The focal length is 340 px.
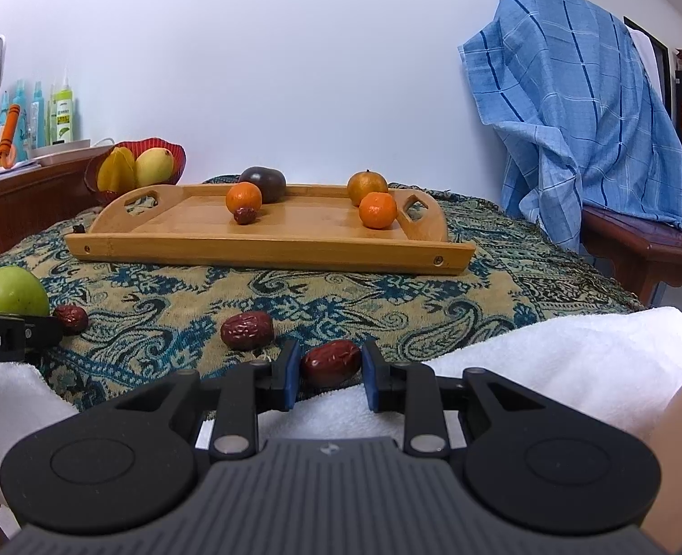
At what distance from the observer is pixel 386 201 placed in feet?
1.119

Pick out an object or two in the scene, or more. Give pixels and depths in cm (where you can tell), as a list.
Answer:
- blue checked cloth [575,114]: 57.0 cm
- wrinkled red date [331,362]: 13.5 cm
- small date [245,214]: 34.1 cm
- dark round fruit [263,184]
- wooden tray [268,249]: 26.0 cm

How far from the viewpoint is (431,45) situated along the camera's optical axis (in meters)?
0.652

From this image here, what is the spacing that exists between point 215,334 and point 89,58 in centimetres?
100.5

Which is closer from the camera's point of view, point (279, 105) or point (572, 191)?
point (572, 191)

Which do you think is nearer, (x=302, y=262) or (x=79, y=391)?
(x=79, y=391)

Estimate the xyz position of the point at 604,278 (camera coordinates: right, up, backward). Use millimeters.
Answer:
(324, -5, -322)

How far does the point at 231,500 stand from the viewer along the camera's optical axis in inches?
1.66

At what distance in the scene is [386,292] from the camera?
0.811 feet

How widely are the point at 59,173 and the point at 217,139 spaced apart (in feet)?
1.291

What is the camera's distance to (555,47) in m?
0.548

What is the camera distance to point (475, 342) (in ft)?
0.648

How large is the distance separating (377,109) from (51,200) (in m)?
0.740

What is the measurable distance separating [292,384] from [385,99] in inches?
30.09

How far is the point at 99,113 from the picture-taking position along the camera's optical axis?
0.676m

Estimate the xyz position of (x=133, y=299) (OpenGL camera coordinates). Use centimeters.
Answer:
(-15.5, -1.8, -21.8)

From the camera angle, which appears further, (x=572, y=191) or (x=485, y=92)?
(x=485, y=92)

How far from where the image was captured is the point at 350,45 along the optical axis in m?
0.654
